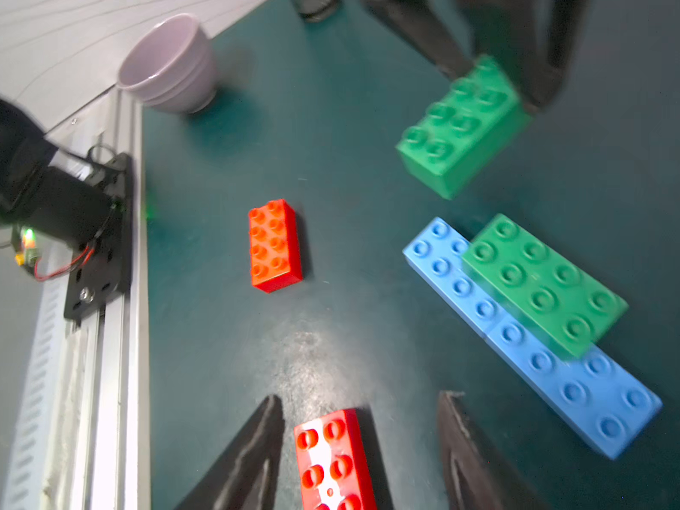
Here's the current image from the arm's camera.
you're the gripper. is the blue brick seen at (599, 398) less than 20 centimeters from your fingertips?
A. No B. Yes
B
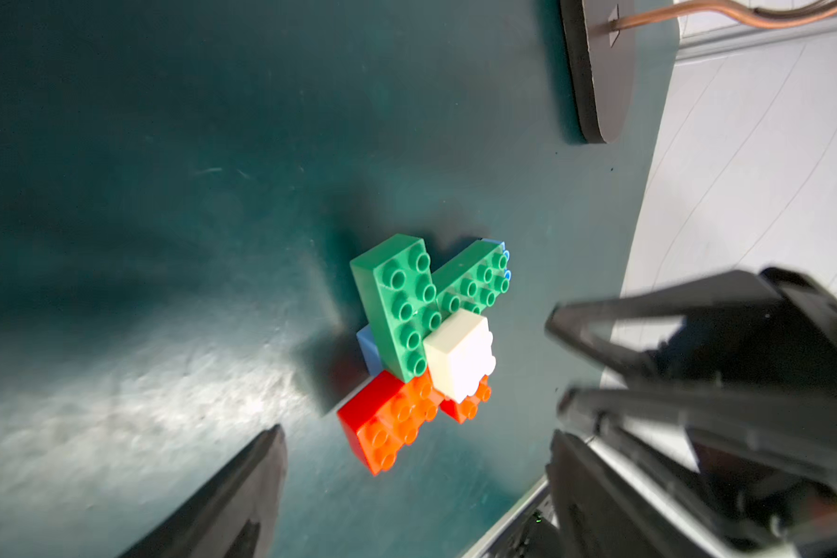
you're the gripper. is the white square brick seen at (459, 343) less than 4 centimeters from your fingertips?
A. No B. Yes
A
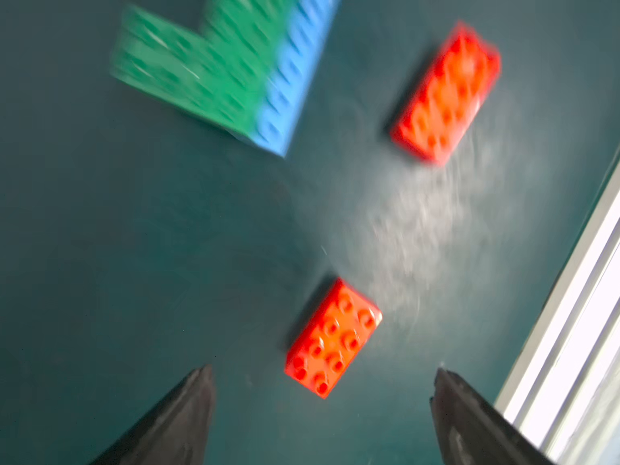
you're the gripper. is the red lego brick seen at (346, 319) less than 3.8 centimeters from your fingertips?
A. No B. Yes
A
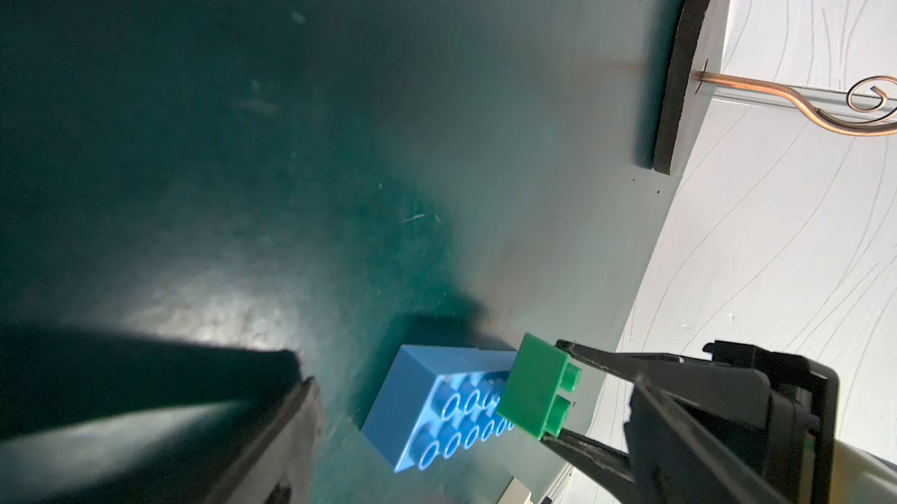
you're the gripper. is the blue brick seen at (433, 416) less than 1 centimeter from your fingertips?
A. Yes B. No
B
